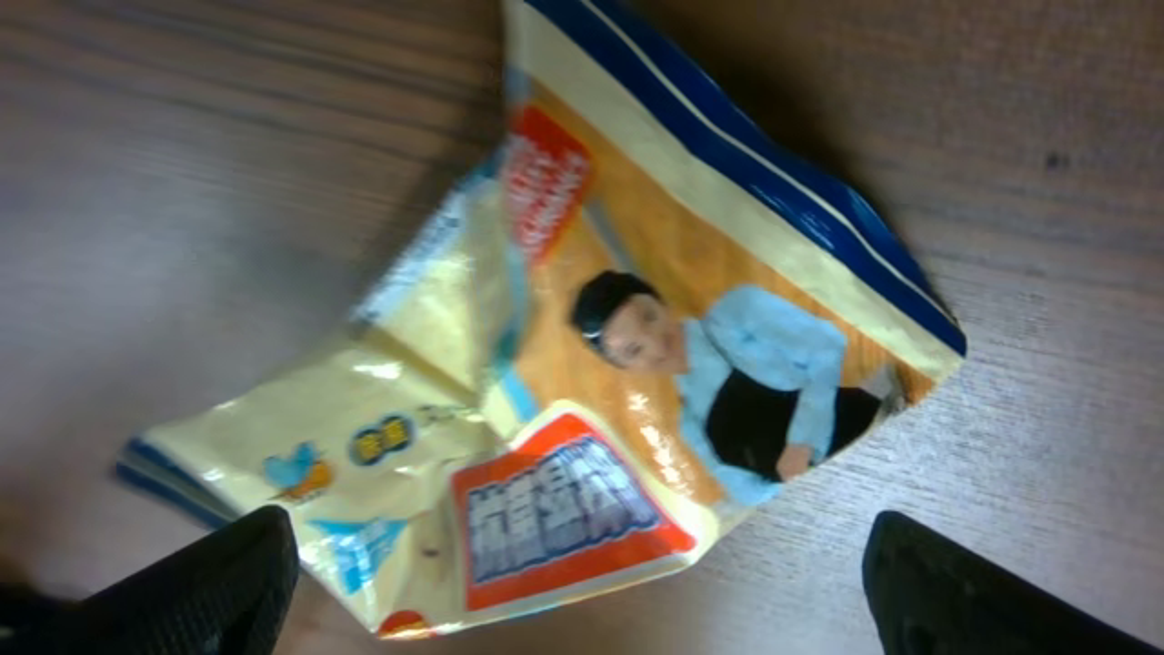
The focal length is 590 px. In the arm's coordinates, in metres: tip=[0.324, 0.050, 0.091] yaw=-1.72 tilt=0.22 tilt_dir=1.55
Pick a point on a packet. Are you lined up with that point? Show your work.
Packet: pixel (648, 324)
Where the gripper would land: (611, 424)
Offset right in the image ≈ 0.005 m
Offset up in the image ≈ 0.024 m
Image right, in the arm's axes = (cos(yaw), sin(yaw)) = (cos(-1.72), sin(-1.72)) = (-0.149, -0.989)
Image up, in the arm's axes = (-sin(yaw), cos(yaw)) = (0.989, -0.149)
Move = offset right × image right + offset up × image up = 0.005 × (-0.149, -0.989) + 0.024 × (0.989, -0.149) = (0.023, -0.009) m
Target = tip + move = (0.324, 0.050) + (0.023, -0.009) = (0.347, 0.041) m
Length of the move = √(0.023² + (-0.009)²) = 0.025 m
Lined up (within 0.02 m)? 0.025 ≥ 0.02, so no
